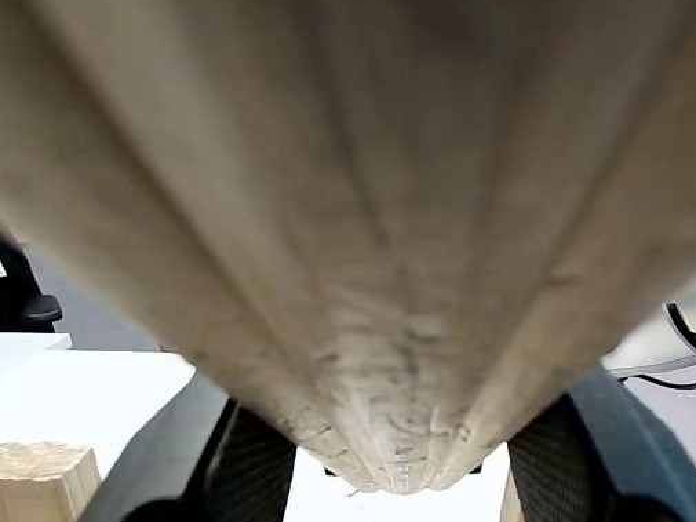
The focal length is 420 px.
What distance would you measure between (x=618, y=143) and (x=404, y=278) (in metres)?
0.02

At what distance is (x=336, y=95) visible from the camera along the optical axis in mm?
31

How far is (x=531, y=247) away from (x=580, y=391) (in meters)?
0.04

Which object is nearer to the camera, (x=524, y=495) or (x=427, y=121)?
(x=427, y=121)

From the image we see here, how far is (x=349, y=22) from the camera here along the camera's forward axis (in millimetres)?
28

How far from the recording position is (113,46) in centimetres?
3.1

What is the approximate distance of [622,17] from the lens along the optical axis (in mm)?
27

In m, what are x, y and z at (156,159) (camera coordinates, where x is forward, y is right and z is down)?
(0.035, -0.015, -0.008)

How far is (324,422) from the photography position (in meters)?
0.07

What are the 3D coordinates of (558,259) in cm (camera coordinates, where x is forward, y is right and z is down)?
(3.8, 2.0, 0.0)

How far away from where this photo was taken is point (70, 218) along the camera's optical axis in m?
0.04

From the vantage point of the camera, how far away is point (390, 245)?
37 mm

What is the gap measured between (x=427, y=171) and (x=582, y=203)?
0.01 meters

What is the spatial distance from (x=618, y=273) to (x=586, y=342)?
0.01 meters

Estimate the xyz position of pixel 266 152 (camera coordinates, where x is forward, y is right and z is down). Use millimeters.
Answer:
(34, -6, -8)

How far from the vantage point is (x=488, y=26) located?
28 mm

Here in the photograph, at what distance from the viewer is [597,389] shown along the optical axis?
0.06 m

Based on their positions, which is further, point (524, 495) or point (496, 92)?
point (524, 495)

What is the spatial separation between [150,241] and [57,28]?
0.02 metres

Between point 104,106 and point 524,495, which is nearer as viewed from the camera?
point 104,106

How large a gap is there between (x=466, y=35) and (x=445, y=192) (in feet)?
0.04
